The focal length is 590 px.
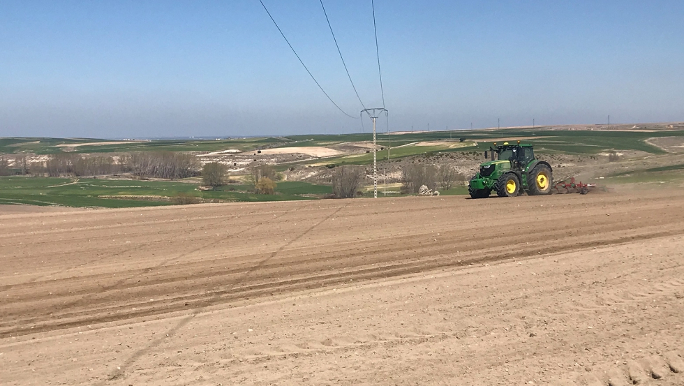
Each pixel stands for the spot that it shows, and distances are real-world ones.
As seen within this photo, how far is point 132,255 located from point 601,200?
669 inches

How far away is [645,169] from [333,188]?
23.9 metres

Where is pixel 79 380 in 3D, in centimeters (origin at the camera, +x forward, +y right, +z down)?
(709, -316, 226)

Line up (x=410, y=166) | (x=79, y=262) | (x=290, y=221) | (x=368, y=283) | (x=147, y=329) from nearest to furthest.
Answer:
(x=147, y=329) → (x=368, y=283) → (x=79, y=262) → (x=290, y=221) → (x=410, y=166)

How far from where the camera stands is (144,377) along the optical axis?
713cm

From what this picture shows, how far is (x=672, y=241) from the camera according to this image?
14500 millimetres

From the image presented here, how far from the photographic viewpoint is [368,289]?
11.0 meters

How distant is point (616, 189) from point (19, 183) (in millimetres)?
50520

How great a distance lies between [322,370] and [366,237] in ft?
30.1

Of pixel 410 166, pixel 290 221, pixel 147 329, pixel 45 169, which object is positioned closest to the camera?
pixel 147 329

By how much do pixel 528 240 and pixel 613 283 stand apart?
4.63 m

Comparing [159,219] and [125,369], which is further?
[159,219]

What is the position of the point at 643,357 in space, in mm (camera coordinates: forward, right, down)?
(7402, 3786, 2066)

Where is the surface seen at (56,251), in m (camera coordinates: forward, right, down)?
(15.38, -7.43, 1.53)

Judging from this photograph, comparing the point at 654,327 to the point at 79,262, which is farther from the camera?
the point at 79,262

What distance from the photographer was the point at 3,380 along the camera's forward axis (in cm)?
723

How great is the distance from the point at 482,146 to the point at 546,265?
66.1 metres

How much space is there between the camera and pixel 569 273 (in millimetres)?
11656

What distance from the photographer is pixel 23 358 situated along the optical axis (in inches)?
313

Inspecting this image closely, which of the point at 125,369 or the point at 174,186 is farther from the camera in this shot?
the point at 174,186

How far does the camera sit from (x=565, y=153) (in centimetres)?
6619

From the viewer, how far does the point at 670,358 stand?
736 cm

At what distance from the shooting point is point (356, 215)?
20.9 meters
